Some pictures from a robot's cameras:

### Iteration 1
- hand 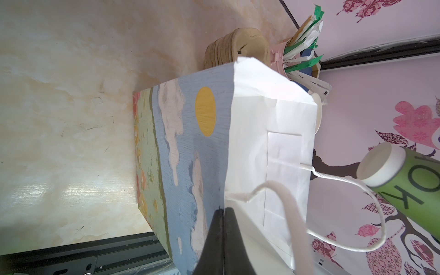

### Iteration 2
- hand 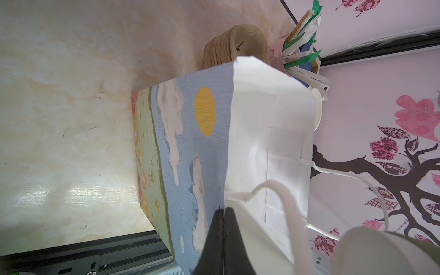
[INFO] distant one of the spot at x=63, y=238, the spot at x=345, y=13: spot at x=345, y=13
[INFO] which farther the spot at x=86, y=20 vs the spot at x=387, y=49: spot at x=387, y=49
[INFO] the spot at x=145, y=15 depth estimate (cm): 28.7
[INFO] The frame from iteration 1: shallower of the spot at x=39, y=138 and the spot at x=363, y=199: spot at x=39, y=138
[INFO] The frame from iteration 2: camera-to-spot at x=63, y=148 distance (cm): 23.7
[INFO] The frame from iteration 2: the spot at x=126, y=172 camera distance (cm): 29.4
